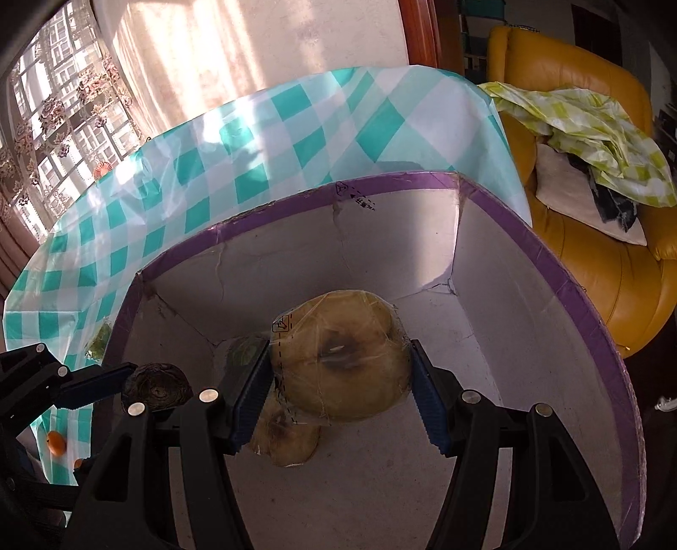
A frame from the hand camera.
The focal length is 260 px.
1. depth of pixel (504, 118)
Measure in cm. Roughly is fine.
About 60 cm.
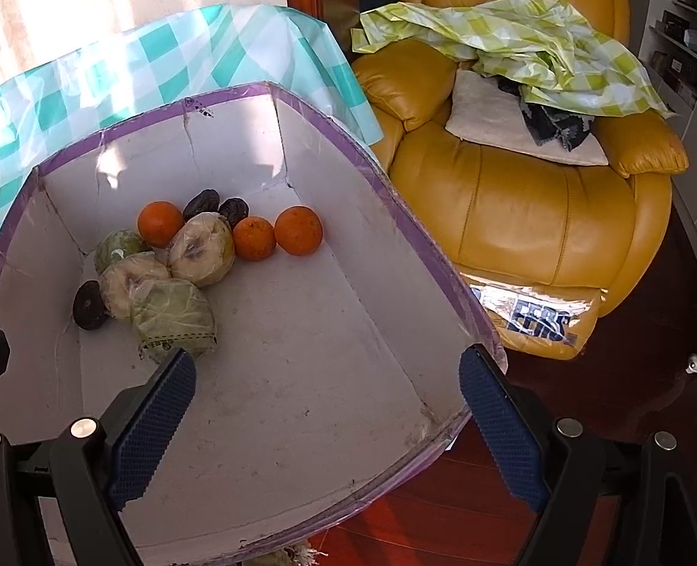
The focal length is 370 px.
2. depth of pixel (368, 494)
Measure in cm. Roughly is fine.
About 10 cm.
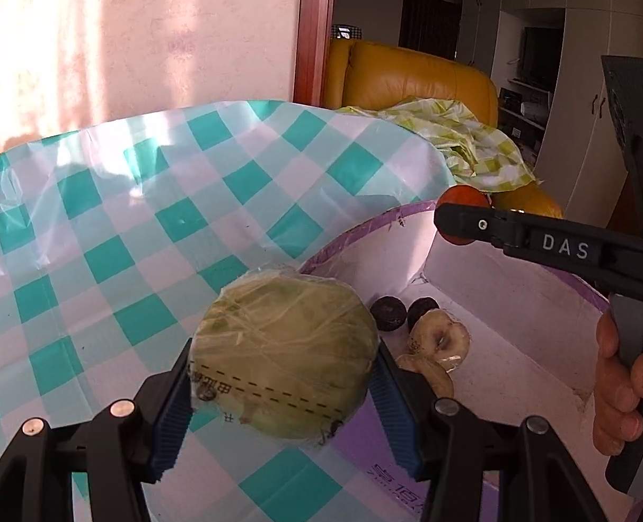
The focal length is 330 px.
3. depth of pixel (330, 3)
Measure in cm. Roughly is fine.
About 54 cm.
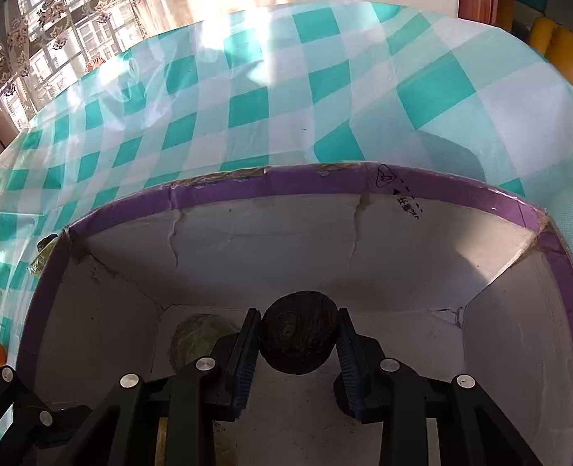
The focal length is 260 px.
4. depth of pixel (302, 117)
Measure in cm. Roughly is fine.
About 28 cm.
